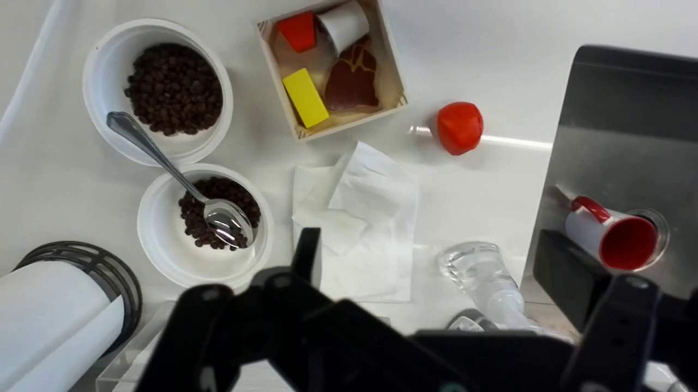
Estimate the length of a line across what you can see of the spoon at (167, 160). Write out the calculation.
Actual size ≈ 20.6 cm
Endpoints: (120, 111), (249, 244)
Size in pixels = √((249 − 120)² + (244 − 111)²) = 185 px
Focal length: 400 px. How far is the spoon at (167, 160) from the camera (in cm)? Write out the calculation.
Depth = focal length × actual size ÷ size in pixels = 400 × 20.6 ÷ 185 = 44.5 cm
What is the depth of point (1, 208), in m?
0.507
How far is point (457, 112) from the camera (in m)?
0.444
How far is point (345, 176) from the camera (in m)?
0.458
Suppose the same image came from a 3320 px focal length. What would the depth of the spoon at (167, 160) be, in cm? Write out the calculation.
Depth = focal length × actual size ÷ size in pixels = 3320 × 20.6 ÷ 185 = 369.7 cm
